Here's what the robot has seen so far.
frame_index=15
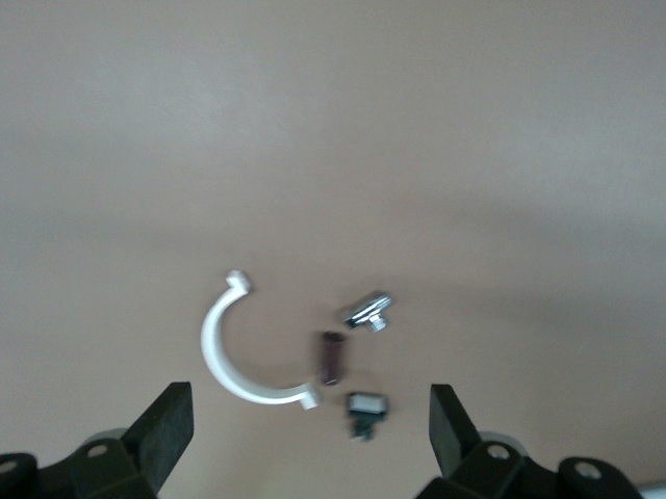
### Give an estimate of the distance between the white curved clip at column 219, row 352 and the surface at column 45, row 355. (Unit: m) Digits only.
0.248

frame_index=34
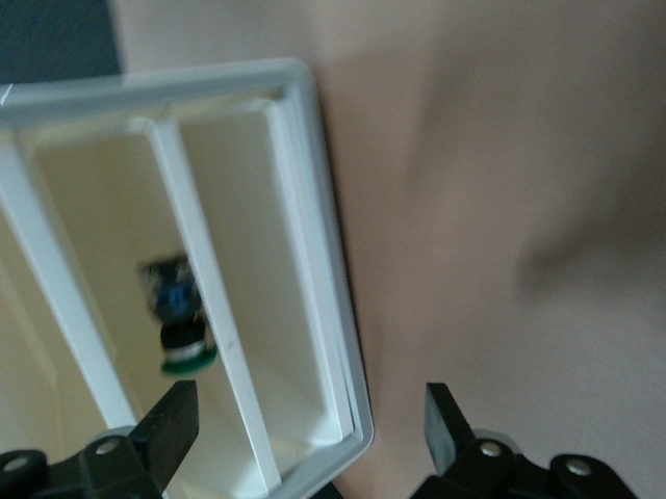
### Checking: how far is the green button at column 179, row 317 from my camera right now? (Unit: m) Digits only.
0.301

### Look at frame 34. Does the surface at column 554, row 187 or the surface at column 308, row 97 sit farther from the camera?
surface at column 308, row 97

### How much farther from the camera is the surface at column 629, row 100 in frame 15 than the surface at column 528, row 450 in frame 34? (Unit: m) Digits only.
0.228

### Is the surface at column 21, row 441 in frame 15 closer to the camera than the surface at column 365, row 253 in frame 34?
No.

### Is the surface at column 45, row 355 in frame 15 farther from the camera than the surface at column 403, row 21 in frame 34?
Yes.

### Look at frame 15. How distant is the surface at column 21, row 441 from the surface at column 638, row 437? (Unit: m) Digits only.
0.854

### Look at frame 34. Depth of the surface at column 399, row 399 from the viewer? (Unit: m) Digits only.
0.275

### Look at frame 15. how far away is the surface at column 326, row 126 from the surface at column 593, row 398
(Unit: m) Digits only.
0.478

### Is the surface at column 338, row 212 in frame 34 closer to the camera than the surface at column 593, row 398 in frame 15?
Yes.

